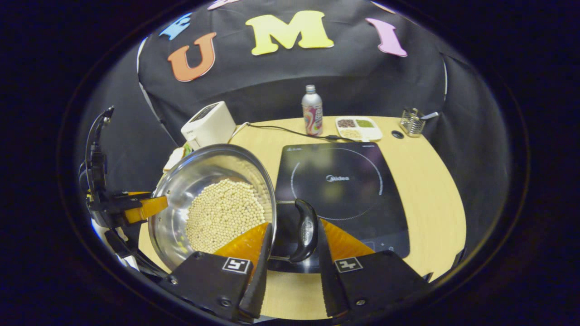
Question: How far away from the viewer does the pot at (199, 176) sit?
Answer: 239 mm.

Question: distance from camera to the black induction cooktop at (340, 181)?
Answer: 299 mm from the camera.

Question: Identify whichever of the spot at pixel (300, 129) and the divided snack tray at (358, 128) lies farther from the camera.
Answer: The spot at pixel (300, 129) is the farther one.

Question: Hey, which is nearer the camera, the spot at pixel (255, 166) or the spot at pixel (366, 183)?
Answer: The spot at pixel (255, 166) is closest.

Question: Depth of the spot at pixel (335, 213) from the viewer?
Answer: About 250 mm from the camera.

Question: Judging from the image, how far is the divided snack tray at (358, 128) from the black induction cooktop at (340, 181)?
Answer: ~291 mm

